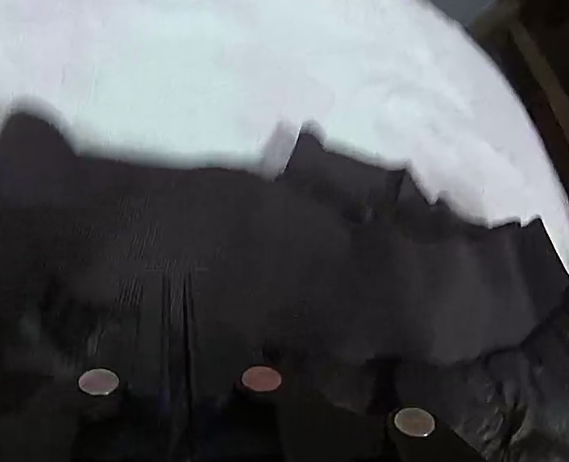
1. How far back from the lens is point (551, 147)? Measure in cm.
around 92.4 centimetres
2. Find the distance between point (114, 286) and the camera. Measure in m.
around 0.150 metres
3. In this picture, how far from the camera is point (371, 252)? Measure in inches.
around 9.5 inches
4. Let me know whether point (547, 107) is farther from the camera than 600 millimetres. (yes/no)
yes
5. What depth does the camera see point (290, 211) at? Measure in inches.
around 8.8 inches
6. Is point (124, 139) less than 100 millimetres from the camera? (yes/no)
no
